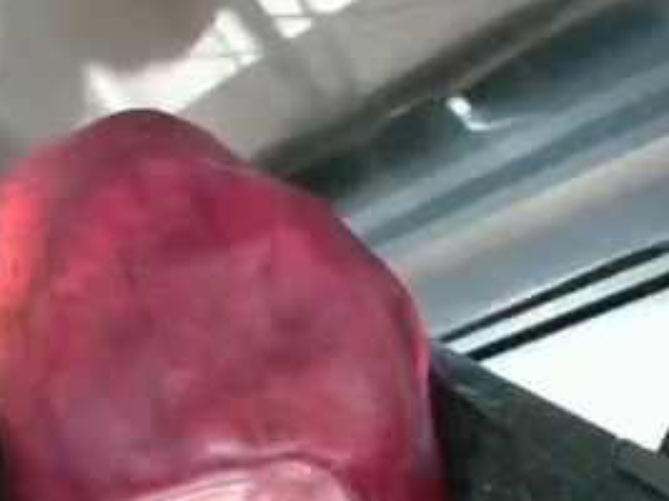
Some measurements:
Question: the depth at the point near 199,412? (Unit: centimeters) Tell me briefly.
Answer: Close to 7.8 cm.

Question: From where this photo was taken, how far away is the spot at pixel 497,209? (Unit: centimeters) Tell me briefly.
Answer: Somewhere near 20.9 cm.

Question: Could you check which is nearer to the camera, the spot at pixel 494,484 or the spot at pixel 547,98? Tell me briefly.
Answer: the spot at pixel 494,484

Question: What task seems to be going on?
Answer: Unclear; possibly handling a red object

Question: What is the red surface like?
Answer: Glossy, with mottled darker patches

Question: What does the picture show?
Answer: A blurry, tilted close-up of a large, rounded, shiny red object, with grey and dark bands, a bright white area and a dark piece at the lower right.

